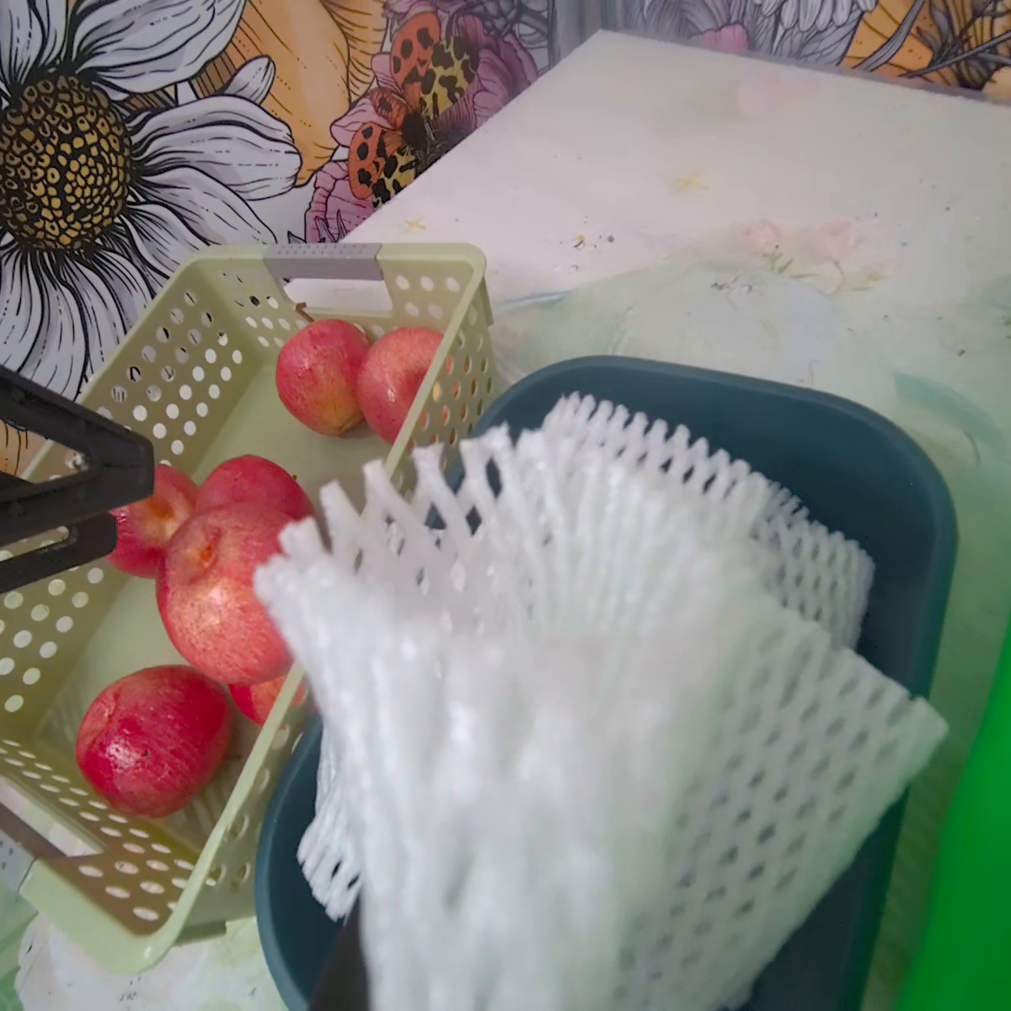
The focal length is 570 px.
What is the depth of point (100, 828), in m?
0.24
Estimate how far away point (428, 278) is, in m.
0.29
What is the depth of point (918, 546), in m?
0.17
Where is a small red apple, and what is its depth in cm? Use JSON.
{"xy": [158, 728], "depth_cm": 24.1}
